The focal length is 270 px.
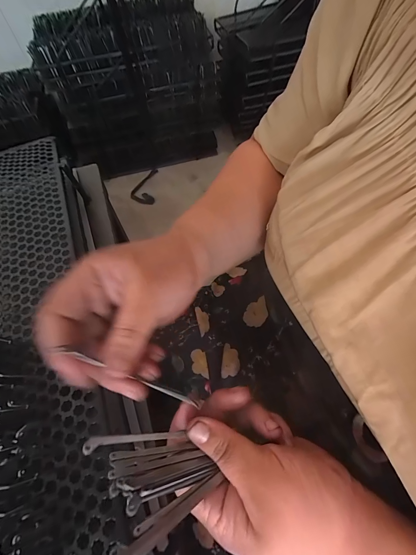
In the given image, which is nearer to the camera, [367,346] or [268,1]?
[367,346]

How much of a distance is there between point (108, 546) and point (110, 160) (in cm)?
122.4

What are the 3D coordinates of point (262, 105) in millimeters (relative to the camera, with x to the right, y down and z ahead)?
(217, -684, 1096)

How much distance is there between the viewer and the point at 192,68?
1004 millimetres

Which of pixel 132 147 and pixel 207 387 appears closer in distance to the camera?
pixel 207 387

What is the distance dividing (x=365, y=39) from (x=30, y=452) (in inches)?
14.02

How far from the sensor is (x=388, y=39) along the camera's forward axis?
0.15 metres

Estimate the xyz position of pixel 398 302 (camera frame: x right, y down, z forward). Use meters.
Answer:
(0.115, 0.015, 0.167)

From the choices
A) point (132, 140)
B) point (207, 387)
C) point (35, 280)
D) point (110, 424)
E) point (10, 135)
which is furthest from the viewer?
point (132, 140)

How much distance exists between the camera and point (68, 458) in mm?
197

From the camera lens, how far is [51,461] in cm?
19.7

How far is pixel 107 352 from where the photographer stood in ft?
0.53

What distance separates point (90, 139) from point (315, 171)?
1110 mm

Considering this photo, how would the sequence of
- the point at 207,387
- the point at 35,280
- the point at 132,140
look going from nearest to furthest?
the point at 35,280, the point at 207,387, the point at 132,140

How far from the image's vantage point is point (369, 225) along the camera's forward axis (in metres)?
0.17

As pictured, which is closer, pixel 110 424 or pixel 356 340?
pixel 356 340

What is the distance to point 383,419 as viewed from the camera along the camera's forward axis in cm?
16.5

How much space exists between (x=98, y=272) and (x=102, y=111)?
1.06 meters

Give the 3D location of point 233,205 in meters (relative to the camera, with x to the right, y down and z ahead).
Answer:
(0.026, -0.072, 0.274)

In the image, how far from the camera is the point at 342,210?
0.18 meters

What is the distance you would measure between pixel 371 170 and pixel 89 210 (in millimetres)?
395

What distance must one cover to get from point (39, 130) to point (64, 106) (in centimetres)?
12.8

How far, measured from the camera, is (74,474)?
0.630 feet
